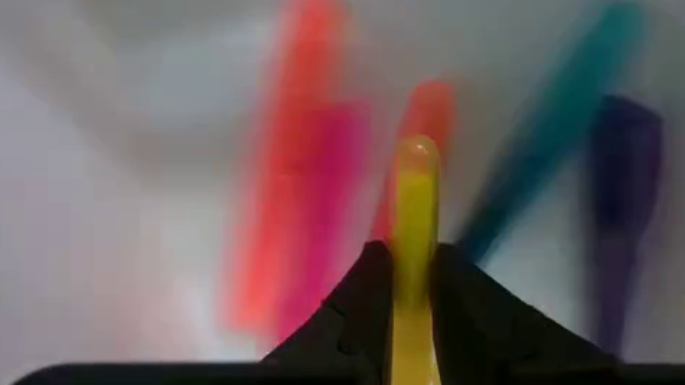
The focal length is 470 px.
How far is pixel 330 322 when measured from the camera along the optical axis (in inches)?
2.67

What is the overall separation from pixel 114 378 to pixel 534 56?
0.323 feet

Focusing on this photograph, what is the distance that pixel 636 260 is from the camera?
0.381 feet

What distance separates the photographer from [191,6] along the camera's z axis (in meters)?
0.105

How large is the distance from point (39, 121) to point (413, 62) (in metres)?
0.094

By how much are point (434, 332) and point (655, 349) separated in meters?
0.079

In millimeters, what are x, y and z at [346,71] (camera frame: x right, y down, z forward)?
(1, -28, 107)

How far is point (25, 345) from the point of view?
153 mm

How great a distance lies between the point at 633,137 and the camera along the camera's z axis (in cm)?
10.4

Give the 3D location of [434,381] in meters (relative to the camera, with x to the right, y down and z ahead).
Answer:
(0.021, 0.043, 0.105)

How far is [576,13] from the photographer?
0.097m

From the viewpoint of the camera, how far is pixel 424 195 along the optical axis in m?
0.100

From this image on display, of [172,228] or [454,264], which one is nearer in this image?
[454,264]

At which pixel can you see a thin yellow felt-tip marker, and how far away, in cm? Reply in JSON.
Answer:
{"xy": [413, 271], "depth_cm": 10.1}

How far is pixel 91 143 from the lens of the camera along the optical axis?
0.399 ft

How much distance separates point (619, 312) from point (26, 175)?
163 mm

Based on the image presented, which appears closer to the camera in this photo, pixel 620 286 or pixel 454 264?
pixel 454 264
